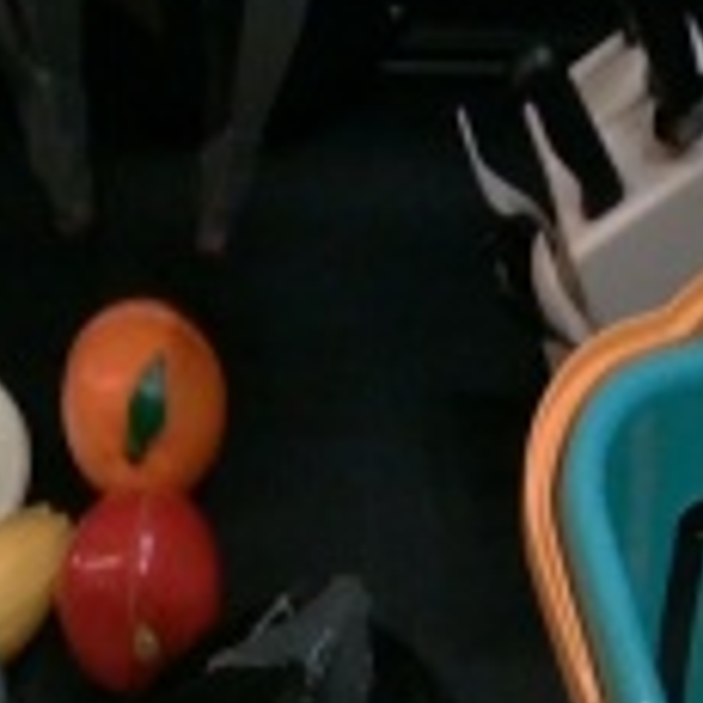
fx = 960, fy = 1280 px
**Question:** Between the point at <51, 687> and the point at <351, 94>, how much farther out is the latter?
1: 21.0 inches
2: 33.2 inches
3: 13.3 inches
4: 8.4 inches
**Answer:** 4

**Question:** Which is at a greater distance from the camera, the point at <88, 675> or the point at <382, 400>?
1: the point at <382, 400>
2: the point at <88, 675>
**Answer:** 1

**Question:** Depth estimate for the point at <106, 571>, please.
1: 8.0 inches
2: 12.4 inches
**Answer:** 2

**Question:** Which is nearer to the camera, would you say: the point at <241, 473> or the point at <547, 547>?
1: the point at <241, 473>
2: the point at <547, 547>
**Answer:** 2

